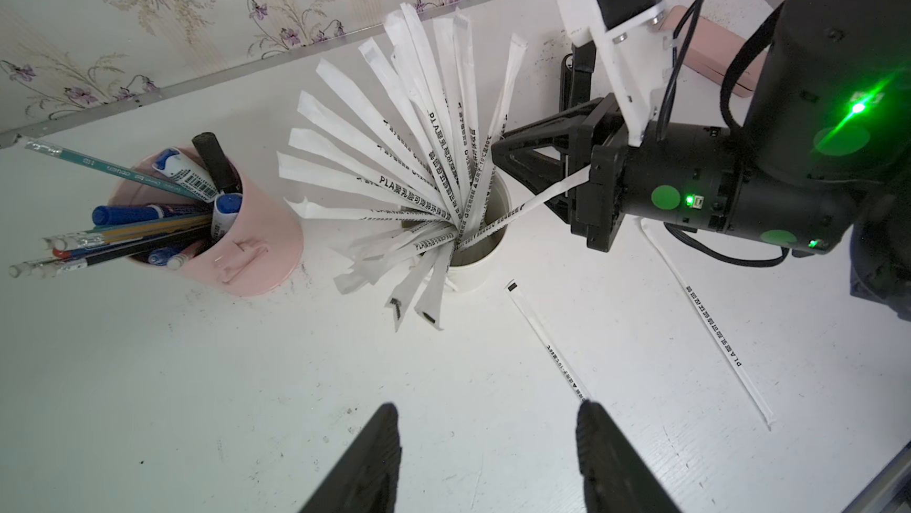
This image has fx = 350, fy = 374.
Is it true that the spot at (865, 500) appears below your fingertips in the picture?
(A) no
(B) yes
(B)
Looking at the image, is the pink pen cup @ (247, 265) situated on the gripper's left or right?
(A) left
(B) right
(A)
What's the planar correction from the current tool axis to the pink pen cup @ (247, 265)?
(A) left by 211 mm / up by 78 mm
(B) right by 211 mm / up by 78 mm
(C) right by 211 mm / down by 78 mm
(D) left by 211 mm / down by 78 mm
(D)
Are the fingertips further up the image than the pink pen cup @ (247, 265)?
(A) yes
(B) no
(B)
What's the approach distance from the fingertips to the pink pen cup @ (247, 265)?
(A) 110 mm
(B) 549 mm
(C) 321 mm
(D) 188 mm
(D)
